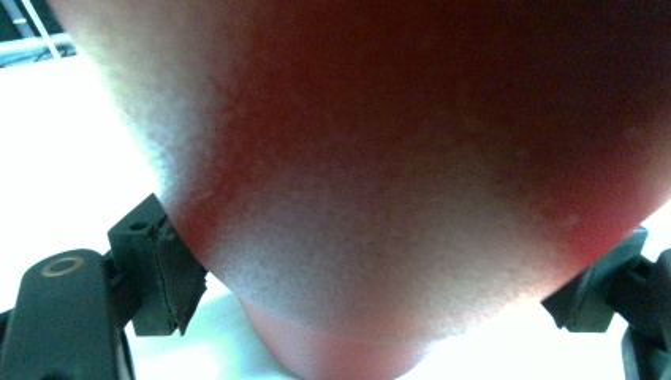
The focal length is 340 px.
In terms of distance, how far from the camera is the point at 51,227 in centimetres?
18.8

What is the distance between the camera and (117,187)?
0.210 metres

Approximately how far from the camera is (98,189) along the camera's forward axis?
0.683 feet

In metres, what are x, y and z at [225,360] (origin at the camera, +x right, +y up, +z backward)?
(-0.045, -0.069, -0.139)

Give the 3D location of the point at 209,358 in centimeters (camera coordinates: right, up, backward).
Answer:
(-5.1, -6.8, -13.9)

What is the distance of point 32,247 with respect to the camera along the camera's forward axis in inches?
7.03

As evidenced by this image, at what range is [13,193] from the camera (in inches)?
7.99

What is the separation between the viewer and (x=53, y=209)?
0.197m

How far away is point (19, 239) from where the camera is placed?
0.182 m

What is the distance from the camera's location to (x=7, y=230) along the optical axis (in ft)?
0.608

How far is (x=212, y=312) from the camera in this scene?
0.153 metres

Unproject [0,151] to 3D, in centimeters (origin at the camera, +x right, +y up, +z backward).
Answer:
(-22.3, 2.6, -22.8)
